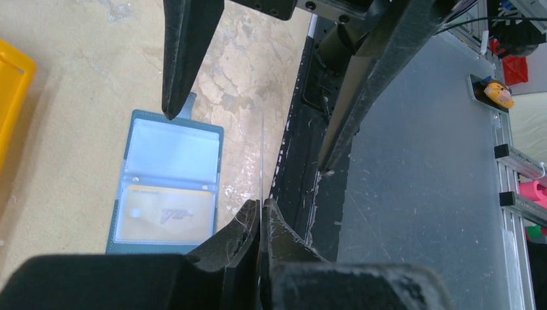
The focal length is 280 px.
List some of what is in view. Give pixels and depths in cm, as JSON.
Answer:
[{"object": "thin card", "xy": [261, 162], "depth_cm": 36.9}, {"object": "worktop", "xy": [73, 129], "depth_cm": 28.4}]

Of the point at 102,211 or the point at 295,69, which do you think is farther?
the point at 295,69

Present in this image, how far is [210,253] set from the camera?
77mm

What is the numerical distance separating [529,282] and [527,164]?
9.90 inches

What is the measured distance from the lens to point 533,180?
2.054ft

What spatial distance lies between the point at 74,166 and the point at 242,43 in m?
0.264

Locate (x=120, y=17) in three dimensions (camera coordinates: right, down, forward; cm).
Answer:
(-18.3, -16.5, 33.8)

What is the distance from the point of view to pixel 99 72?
0.311 metres

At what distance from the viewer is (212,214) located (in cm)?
31.6

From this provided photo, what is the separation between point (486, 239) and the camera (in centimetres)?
52.6

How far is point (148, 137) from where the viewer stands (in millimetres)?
309

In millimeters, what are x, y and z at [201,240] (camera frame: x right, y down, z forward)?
(-78, 92, 303)

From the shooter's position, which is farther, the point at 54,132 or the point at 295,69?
the point at 295,69

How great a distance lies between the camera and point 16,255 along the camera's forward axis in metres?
0.238

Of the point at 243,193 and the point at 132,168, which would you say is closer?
the point at 132,168

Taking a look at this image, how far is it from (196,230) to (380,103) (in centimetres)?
37.8

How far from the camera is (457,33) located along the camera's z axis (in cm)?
71.3

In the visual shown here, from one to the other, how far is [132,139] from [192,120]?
0.070 metres
